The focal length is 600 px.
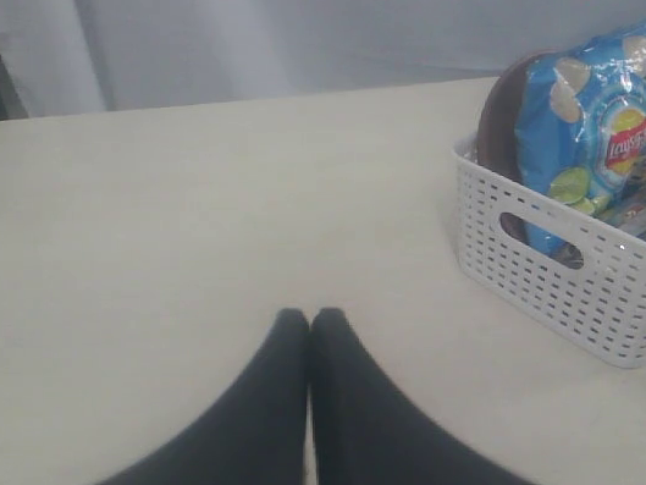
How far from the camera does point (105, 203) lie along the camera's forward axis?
0.53m

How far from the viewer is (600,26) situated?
764 millimetres

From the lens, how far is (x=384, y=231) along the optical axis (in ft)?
1.53

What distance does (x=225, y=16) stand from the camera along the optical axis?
2.386 ft

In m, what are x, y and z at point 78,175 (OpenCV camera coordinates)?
(-0.232, -0.064, 0.569)

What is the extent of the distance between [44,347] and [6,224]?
0.542 ft

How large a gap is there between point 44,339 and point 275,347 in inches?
13.95

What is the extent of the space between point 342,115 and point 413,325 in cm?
31.6

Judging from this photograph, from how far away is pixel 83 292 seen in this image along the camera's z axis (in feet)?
1.43

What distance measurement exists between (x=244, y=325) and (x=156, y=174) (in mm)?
228

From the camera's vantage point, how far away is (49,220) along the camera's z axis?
0.51m

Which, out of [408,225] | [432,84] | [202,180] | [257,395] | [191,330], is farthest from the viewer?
[432,84]

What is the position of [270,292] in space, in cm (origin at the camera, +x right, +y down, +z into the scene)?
(-3.7, 3.5, 42.0)

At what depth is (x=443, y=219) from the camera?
1.554 ft

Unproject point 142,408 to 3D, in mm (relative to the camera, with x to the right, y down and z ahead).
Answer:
(-104, 95, 352)

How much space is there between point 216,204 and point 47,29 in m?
0.37

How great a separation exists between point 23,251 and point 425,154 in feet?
1.16

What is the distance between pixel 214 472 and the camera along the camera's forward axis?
6.2 centimetres

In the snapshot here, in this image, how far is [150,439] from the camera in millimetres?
335

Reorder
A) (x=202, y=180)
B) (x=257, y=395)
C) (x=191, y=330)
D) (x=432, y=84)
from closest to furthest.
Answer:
(x=257, y=395)
(x=191, y=330)
(x=202, y=180)
(x=432, y=84)

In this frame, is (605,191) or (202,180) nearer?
(605,191)

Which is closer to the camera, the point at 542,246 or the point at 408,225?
the point at 542,246
